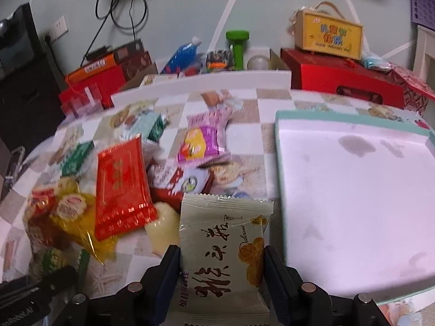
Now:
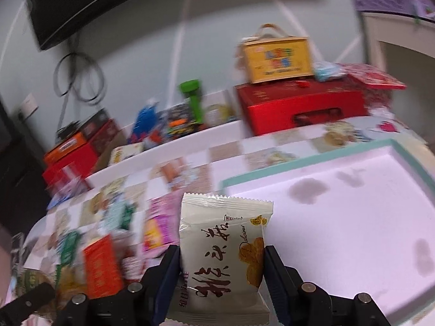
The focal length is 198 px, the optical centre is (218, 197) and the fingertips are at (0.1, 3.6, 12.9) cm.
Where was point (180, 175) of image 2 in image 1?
[223, 102]
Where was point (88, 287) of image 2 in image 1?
[99, 194]
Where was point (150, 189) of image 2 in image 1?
[186, 111]
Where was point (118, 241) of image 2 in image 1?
[145, 149]
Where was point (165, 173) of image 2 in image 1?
[206, 99]
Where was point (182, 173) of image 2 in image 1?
[226, 101]
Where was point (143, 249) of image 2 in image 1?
[178, 158]
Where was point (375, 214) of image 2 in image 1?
[414, 185]
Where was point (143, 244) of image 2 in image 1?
[177, 155]
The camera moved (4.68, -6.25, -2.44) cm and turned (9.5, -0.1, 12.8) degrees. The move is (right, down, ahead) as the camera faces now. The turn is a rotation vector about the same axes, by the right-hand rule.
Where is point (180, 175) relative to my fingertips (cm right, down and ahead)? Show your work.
In image 1: (223, 102)
Lens distortion: too large to triangulate
Depth ≈ 34.4 cm
Right of the camera ≈ -6.8 cm
Down from the camera ≈ -4.0 cm
From the fingertips = (right, down, depth) − fingertips = (-6.8, -4.0, 34.4) − (0.1, 3.6, 12.9) = (-6.9, -7.6, 21.5) cm
Between the fingers? no
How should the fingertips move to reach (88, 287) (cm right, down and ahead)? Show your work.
In image 1: (99, 194)
Lens distortion: too large to triangulate
Depth ≈ 17.9 cm
Right of the camera ≈ -15.4 cm
Down from the camera ≈ 10.6 cm
From the fingertips = (right, down, depth) − fingertips = (-15.4, 10.6, 17.9) − (0.1, 3.6, 12.9) = (-15.5, 7.0, 5.0) cm
Between the fingers? no
